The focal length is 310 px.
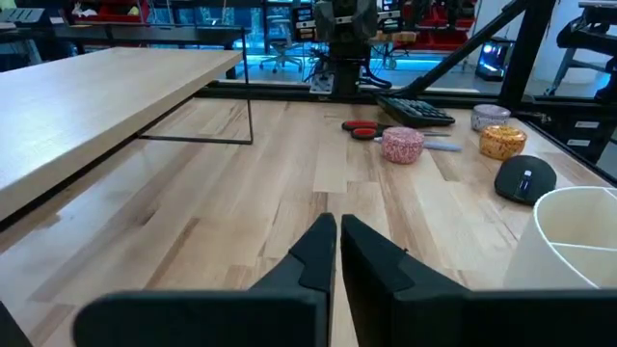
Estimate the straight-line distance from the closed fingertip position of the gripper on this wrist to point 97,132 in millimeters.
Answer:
209

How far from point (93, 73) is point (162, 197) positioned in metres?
0.18

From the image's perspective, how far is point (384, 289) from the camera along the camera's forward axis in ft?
0.20

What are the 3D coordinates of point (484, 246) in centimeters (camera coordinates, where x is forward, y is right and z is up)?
(31.8, 17.8, -7.2)

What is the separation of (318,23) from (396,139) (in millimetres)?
264

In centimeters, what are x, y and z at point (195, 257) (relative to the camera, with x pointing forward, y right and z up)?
(28.2, -10.5, -7.4)

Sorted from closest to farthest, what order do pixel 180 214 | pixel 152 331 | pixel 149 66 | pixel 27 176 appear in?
pixel 152 331 < pixel 27 176 < pixel 180 214 < pixel 149 66

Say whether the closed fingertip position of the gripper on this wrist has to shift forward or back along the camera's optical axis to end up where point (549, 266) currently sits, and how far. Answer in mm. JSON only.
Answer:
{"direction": "forward", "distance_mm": 65}

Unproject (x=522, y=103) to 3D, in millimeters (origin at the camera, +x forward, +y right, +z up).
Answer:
(720, 492, 168)

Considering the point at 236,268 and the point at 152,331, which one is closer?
the point at 152,331

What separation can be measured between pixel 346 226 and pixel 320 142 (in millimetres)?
444

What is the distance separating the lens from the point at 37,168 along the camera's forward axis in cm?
17.9

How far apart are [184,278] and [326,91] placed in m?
0.60

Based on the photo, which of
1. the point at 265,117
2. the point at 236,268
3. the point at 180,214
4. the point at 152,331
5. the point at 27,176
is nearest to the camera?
the point at 152,331

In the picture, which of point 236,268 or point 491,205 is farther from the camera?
point 491,205

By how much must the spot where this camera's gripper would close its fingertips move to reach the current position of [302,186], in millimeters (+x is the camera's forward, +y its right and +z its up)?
(291, -21, 5)

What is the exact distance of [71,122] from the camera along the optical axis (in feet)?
0.79

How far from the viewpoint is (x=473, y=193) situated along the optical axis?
1.335 ft

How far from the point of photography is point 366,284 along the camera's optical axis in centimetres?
7.2

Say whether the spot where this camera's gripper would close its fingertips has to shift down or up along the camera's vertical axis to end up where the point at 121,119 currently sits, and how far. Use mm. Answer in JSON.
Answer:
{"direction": "up", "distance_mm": 65}

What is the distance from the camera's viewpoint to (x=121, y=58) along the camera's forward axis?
0.48 metres

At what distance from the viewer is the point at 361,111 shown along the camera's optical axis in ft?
2.32

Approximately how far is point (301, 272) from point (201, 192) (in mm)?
342

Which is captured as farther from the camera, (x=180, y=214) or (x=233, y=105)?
(x=233, y=105)

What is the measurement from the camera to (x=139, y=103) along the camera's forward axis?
0.28 m

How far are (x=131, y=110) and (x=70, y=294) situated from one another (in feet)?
0.51

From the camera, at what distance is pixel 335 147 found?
0.51 metres
